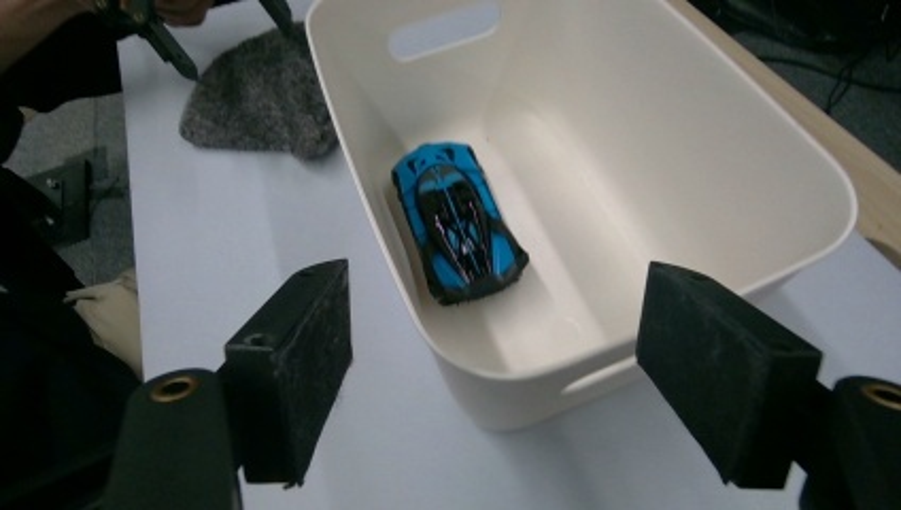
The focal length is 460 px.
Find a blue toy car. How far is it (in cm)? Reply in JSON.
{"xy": [457, 224], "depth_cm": 32.0}
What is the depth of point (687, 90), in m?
0.252
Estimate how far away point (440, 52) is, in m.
0.336
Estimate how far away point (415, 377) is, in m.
0.304
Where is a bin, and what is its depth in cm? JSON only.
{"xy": [744, 160], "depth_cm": 23.0}
